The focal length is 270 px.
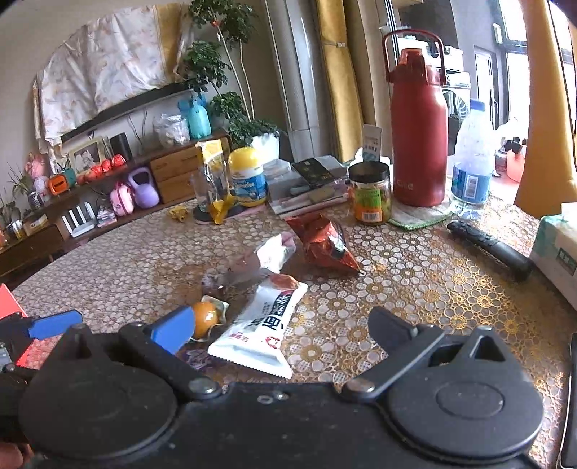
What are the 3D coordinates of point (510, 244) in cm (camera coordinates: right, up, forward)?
(32.7, 0.3, 28.7)

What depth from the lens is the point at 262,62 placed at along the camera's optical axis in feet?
4.595

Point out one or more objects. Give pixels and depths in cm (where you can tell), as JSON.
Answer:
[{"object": "white packet", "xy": [260, 324], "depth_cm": 22.3}, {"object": "water bottle", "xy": [471, 158]}, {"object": "crumpled red foil bag", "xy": [324, 241], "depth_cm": 29.1}]

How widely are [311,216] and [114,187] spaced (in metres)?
1.643

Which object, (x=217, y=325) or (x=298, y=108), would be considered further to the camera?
(x=298, y=108)

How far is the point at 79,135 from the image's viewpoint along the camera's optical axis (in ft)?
4.443

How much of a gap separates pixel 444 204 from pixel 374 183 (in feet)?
0.519

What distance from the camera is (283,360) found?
0.705 ft

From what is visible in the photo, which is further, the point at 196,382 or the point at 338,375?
the point at 338,375

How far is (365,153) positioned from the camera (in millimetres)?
488

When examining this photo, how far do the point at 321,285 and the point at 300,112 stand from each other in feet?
4.609

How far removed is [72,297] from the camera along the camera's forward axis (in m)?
0.369

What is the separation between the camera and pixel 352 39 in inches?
43.79

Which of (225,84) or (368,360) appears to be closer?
(368,360)

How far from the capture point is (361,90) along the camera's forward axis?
1275mm

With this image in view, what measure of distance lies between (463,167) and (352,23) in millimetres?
1303

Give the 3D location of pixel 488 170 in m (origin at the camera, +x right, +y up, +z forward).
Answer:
(0.300, 0.112, 0.299)

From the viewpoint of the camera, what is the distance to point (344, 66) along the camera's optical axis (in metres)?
1.215
